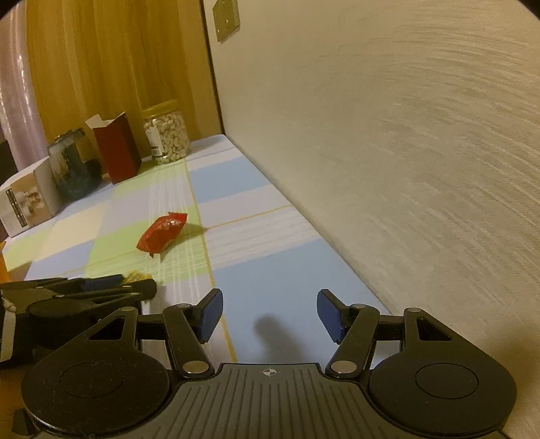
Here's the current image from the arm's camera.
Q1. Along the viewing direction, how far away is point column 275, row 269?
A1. about 0.235 m

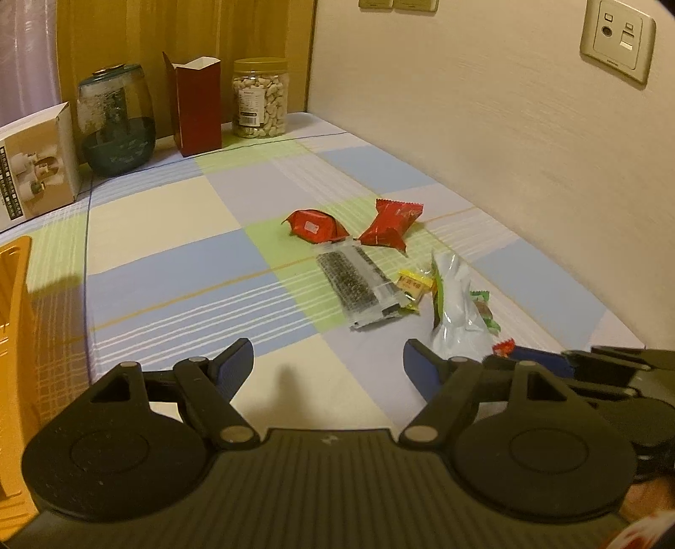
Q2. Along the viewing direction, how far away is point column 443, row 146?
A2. about 0.411 m

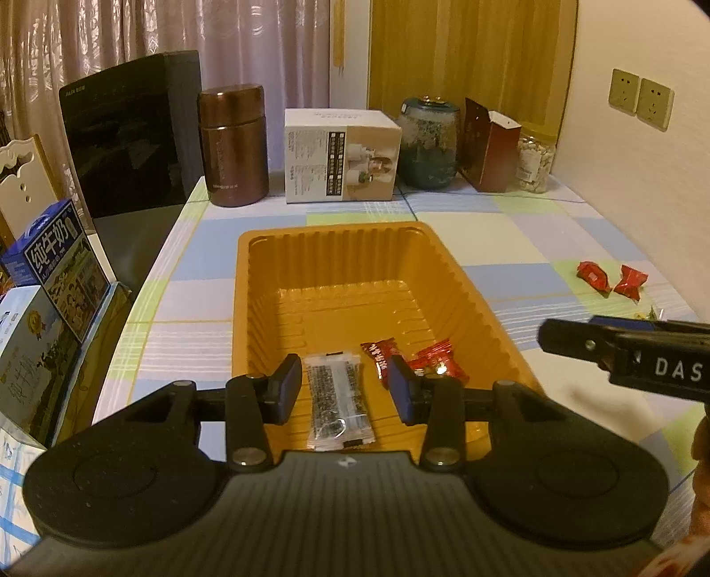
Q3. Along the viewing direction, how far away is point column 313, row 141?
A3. about 0.466 m

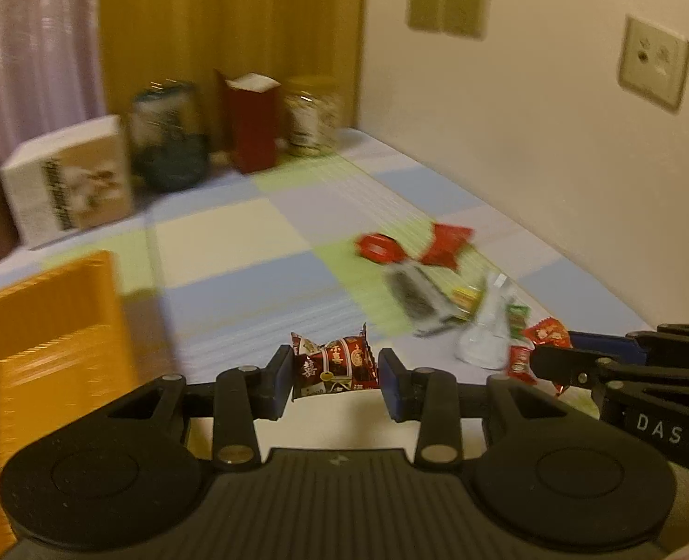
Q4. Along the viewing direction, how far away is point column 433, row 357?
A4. about 0.280 m

